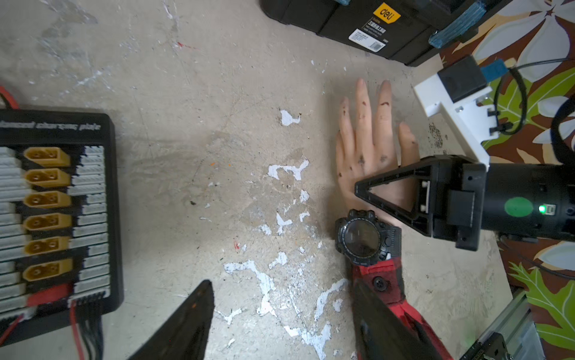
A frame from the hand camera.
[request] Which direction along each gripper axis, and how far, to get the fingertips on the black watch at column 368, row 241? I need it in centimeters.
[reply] 8.9 cm right / 6.8 cm down / 10.2 cm forward.
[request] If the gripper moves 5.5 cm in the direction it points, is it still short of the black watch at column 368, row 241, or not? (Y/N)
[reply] Y.
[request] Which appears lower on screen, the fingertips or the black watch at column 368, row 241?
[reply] The fingertips.
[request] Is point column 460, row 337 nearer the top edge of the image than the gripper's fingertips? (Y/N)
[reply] N.
